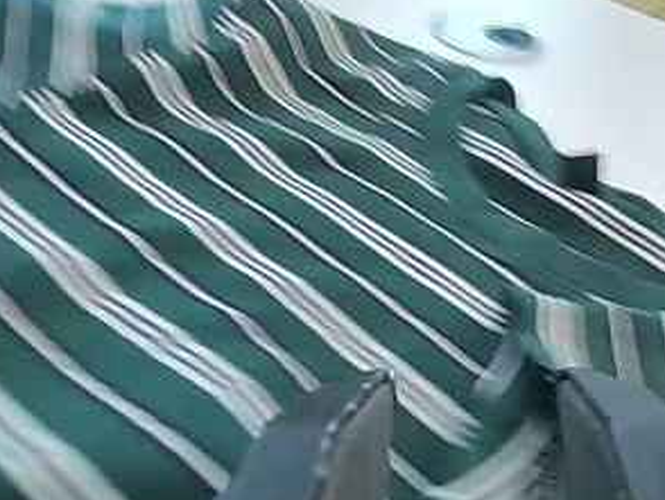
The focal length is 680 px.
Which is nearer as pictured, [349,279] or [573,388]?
[573,388]

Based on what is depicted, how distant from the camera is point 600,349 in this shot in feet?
0.574

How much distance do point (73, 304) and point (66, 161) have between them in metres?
0.067

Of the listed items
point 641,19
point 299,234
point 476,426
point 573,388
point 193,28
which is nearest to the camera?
point 573,388

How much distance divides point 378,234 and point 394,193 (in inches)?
0.99

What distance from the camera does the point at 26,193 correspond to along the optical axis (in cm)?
22.6

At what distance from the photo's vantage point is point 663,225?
0.770 feet

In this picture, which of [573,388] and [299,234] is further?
[299,234]

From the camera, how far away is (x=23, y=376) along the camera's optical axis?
168mm

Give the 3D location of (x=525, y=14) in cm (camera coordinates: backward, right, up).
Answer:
(-40.4, 11.0, 13.1)

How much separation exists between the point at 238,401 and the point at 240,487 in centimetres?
9.6

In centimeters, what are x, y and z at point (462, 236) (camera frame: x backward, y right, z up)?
(-22.5, 4.2, 0.5)

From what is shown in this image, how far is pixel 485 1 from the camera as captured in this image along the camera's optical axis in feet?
1.358

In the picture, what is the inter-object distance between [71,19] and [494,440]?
23.0 cm

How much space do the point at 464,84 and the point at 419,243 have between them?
0.112 m

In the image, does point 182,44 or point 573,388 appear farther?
point 182,44

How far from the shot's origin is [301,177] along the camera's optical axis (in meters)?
0.245

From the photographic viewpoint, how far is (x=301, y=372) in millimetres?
173

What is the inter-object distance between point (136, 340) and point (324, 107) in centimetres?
13.9

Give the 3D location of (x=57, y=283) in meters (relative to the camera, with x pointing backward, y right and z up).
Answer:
(-0.195, -0.070, -0.010)

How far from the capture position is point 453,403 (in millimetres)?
167

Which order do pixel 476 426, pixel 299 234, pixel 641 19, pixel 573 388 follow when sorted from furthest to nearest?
1. pixel 641 19
2. pixel 299 234
3. pixel 476 426
4. pixel 573 388

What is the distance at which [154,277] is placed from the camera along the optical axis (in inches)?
7.89
